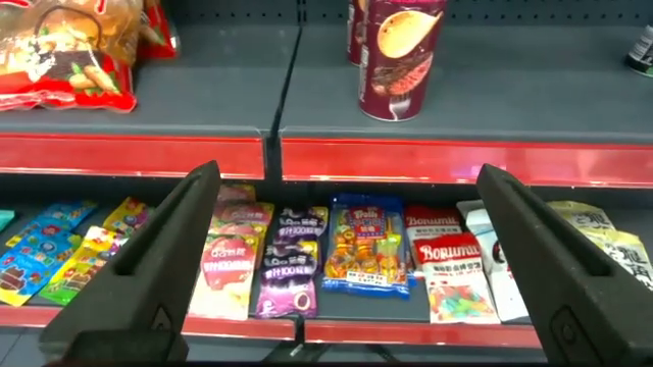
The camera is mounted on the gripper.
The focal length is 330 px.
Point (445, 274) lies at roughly 62.6 cm from the camera.
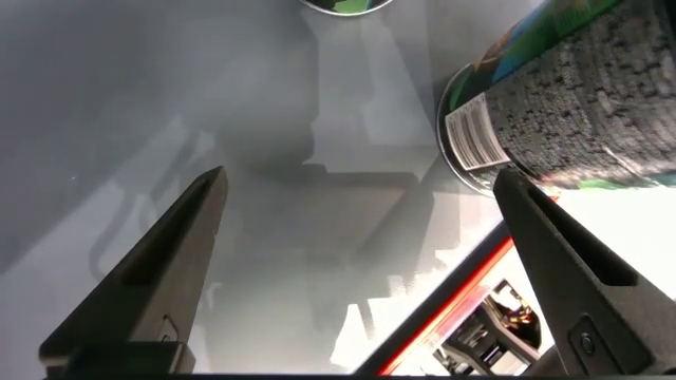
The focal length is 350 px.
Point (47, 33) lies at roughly 15.6 cm from the camera.
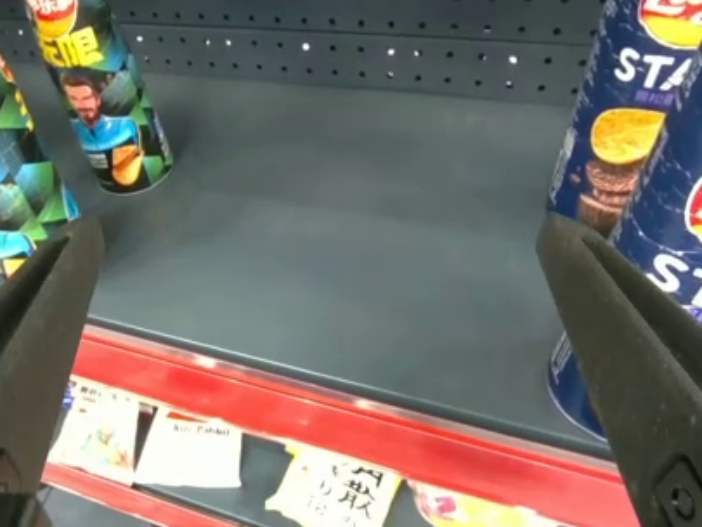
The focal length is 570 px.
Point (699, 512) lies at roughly 8.6 cm from the camera.
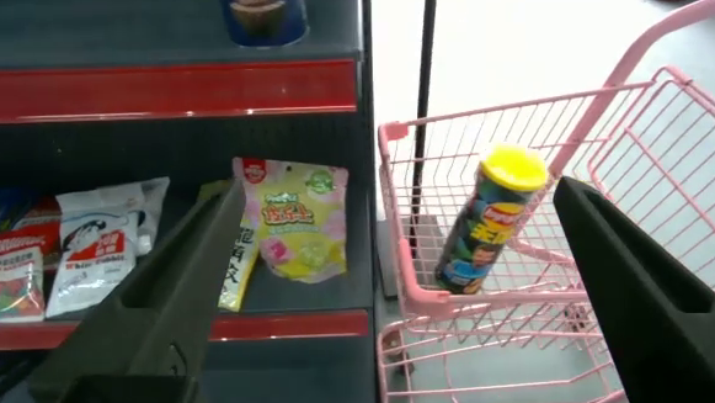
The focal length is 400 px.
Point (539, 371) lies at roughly 107.5 cm from the camera.
